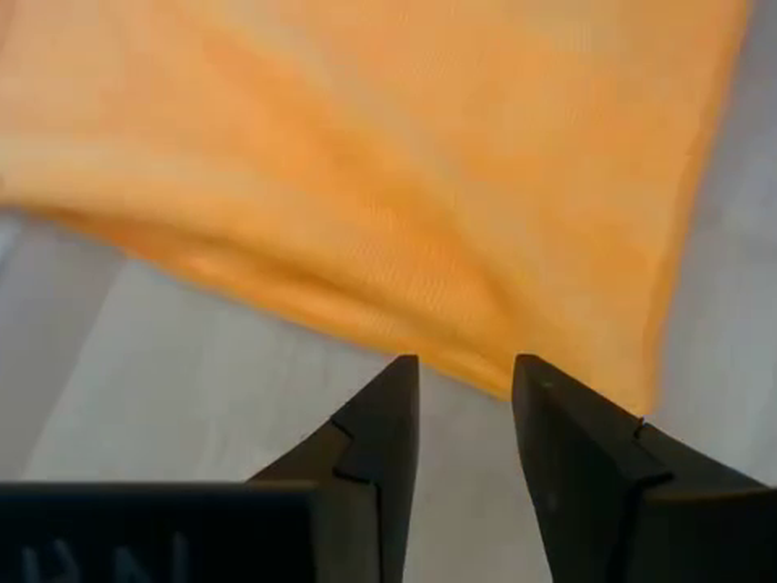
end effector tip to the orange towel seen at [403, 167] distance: 10.2 centimetres
